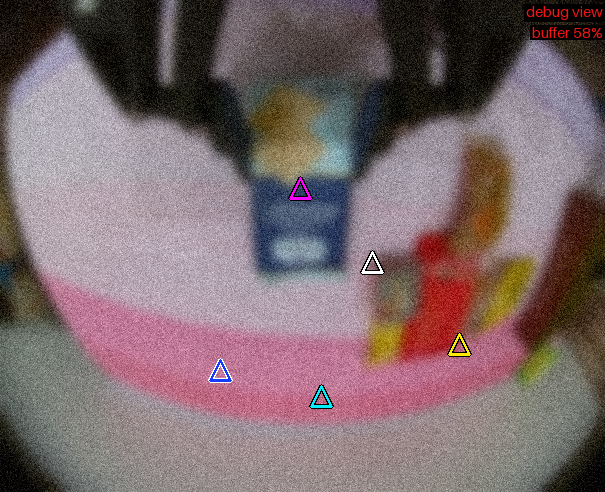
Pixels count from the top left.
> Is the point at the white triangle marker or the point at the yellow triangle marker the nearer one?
The point at the white triangle marker
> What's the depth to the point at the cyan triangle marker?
10 inches
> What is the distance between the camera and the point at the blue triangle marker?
9 inches
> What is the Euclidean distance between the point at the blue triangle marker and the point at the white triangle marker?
8 inches
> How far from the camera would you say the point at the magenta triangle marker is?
4 inches
